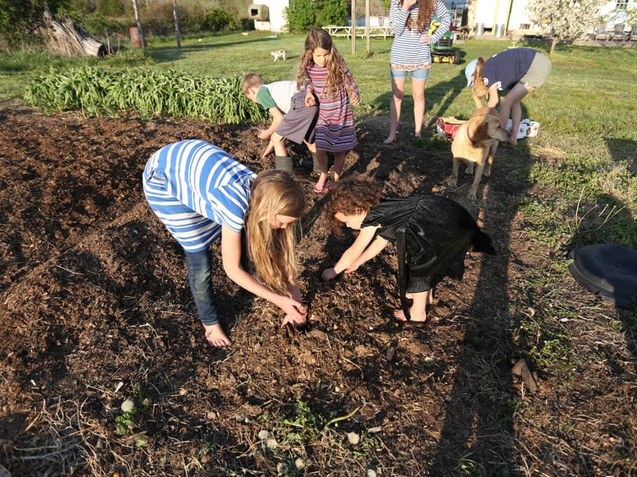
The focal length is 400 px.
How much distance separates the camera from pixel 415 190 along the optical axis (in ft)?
14.8

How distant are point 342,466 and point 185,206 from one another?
1.55 m

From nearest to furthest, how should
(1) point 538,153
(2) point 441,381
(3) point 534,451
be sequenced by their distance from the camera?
(3) point 534,451 < (2) point 441,381 < (1) point 538,153

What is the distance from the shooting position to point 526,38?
2021cm

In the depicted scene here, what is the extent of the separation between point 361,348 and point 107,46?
48.9 ft

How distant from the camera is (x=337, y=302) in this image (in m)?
2.82

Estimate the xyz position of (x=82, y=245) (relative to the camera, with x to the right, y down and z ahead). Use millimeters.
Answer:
(-1863, 56, 3228)

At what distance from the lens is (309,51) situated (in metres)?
3.73

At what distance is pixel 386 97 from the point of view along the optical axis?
7.98 m

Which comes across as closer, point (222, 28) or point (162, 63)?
point (162, 63)

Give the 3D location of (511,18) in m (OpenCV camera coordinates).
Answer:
(10.57, -12.09, 21.75)

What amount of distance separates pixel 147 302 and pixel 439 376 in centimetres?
203

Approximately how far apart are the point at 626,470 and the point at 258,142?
4655 mm

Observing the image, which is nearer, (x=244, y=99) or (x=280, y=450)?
(x=280, y=450)

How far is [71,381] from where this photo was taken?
225cm

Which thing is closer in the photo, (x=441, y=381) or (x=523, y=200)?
(x=441, y=381)

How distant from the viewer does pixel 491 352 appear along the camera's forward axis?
2.55 m

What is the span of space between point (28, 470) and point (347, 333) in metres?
1.76

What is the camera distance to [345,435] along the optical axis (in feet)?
6.73

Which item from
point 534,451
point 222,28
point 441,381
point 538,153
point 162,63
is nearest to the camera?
point 534,451

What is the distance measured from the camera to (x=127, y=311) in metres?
2.78

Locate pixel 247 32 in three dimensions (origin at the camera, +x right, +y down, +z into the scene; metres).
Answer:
(-4.96, -14.46, 28.28)

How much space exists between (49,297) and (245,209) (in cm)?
171
